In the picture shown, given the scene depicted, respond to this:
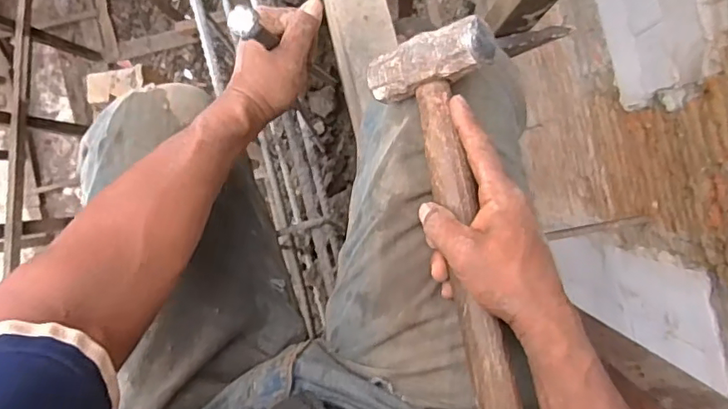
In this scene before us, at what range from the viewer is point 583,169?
2.53 meters

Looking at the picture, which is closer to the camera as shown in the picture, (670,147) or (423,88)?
(423,88)

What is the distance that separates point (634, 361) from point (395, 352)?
1.551ft

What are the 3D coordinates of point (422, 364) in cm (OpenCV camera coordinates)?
(4.5, 12.0, 42.0)

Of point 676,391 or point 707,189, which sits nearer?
point 676,391

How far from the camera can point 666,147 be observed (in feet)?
5.79

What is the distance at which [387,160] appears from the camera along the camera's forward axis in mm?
451

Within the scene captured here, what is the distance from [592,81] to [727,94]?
87.6 centimetres

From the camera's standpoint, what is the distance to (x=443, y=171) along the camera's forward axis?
40.4 cm

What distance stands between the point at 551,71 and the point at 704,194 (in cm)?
126.0

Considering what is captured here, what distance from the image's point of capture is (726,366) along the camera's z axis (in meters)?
1.69

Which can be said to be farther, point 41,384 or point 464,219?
point 464,219

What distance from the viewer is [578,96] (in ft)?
7.82

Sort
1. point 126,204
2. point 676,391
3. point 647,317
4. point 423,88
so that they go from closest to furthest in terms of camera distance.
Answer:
1. point 126,204
2. point 423,88
3. point 676,391
4. point 647,317

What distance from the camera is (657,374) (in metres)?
0.68

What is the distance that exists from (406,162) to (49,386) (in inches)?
10.87

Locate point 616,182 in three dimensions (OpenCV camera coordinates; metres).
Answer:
(1.039, -0.092, 2.223)

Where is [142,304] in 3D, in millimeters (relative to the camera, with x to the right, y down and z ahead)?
(-143, 64, 369)

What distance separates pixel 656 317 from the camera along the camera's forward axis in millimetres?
2102

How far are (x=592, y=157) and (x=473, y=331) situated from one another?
87.40 inches

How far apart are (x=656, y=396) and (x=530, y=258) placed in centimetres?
39.7

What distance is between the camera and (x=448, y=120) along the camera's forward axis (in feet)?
1.33

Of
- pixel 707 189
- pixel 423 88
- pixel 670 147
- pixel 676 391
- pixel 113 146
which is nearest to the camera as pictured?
pixel 423 88
